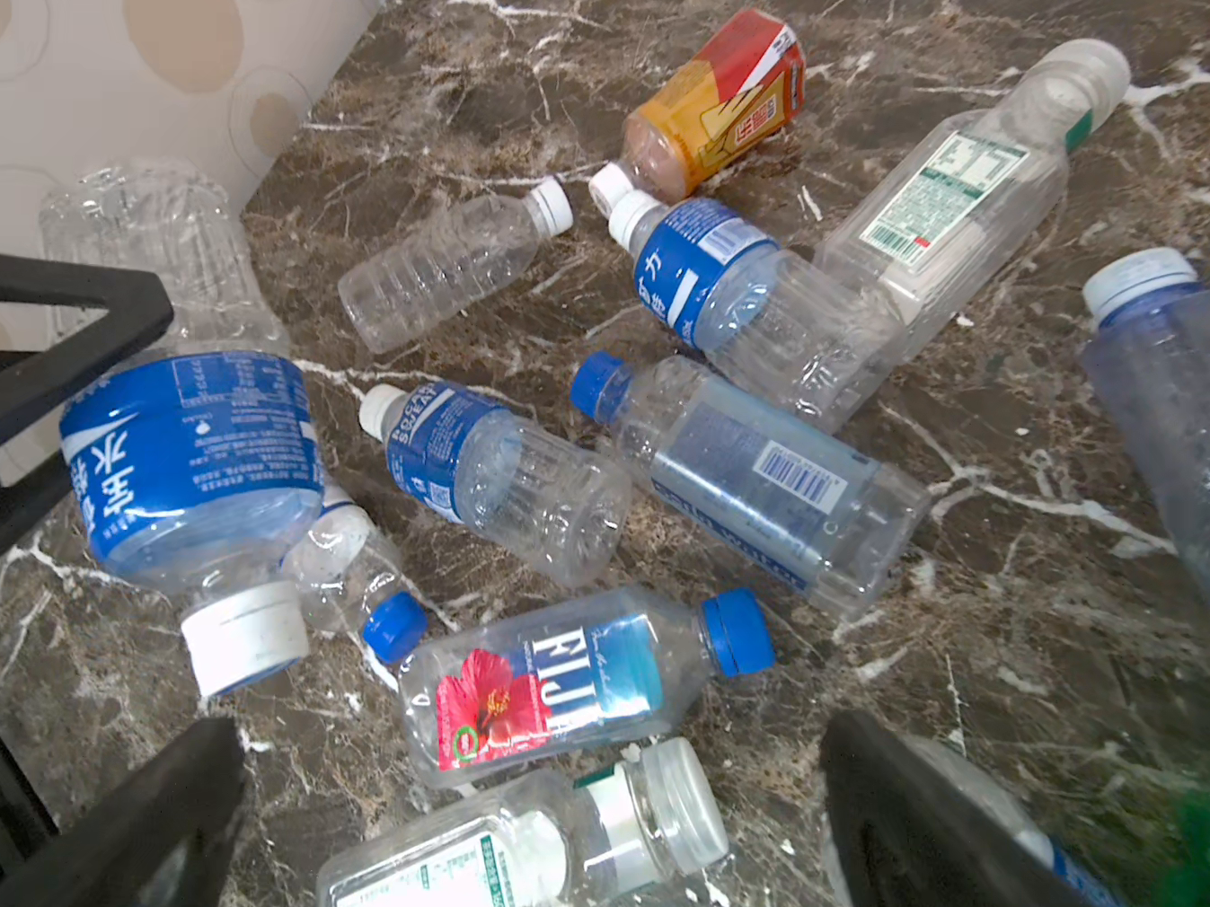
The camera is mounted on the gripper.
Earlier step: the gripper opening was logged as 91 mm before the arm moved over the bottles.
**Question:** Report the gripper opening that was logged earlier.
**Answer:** 91 mm

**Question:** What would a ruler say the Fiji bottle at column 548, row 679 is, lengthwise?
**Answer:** 6 inches

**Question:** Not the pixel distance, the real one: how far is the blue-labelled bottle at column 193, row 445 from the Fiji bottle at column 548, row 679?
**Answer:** 6 inches

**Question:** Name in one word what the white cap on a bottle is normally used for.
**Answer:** Sealing

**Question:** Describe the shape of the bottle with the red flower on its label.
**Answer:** It is a squarish, box-like bottle with rounded shoulders and a short neck.

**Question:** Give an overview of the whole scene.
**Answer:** Many plastic bottles are scattered on a dark brown marble-patterned surface with pale veins. Several have blue labels, one has a red and orange label, and some have no visible label. Dark gripper fingers show at the bottom of the view, and a pale surface with beige circles is at the top left.

